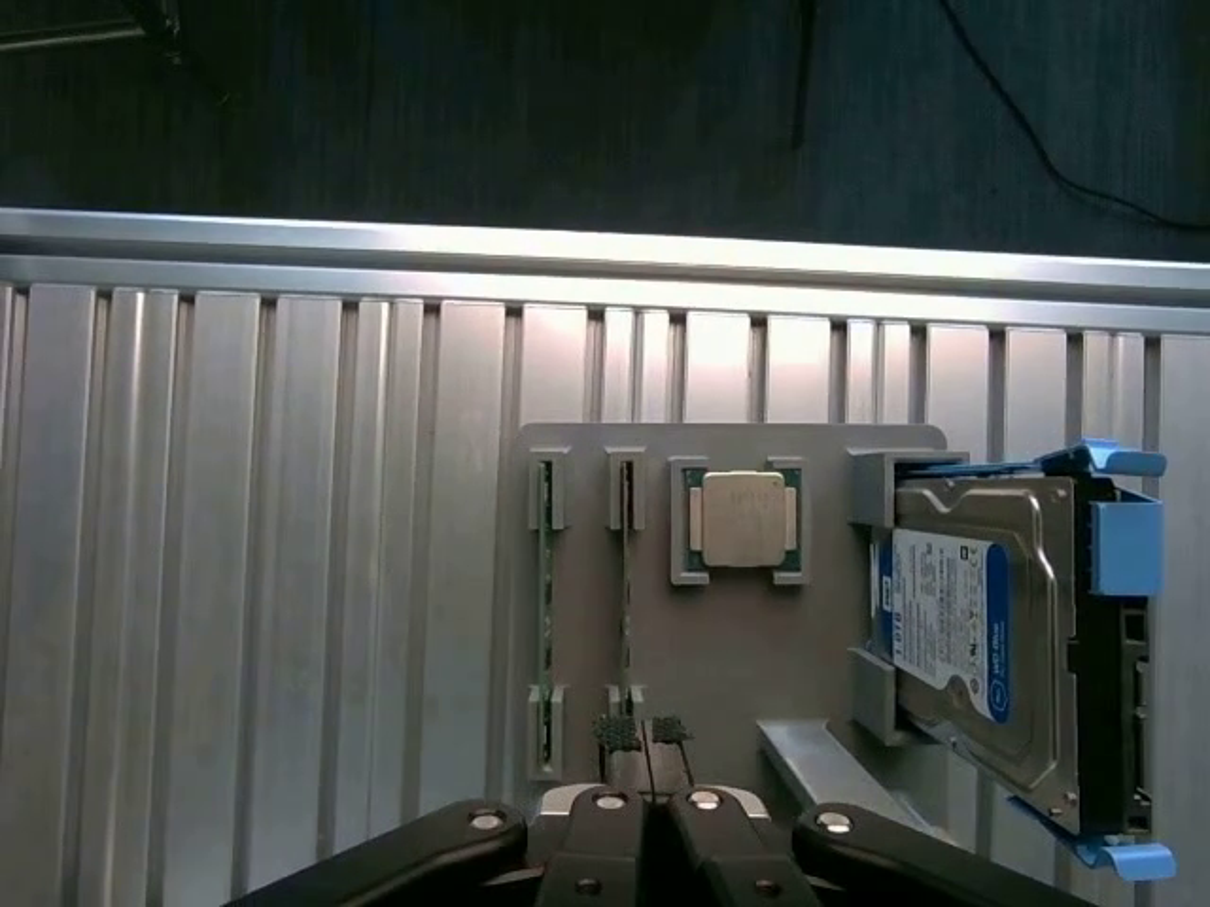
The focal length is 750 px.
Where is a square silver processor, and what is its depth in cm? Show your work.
Location: (745, 509)
Edge pixels: (746, 473), (746, 567)
Size in the image = 567 - 473 = 94 px
True size ≈ 4.3 cm
Distance from the camera = focal length * true size / size in the image = 750 * 4.3 / 94 = 34.3 cm
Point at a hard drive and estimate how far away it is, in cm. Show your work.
Location: (1018, 662)
Edge pixels: (1006, 479), (1012, 792)
Size in the image = sqrt((1012 - 1006)^2 + (792 - 479)^2) = 313 px
True size ≈ 10.0 cm
Distance from the camera = focal length * true size / size in the image = 750 * 10.0 / 313 = 24.0 cm
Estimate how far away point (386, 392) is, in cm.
35.9
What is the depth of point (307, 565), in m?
0.354
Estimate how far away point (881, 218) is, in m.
1.241
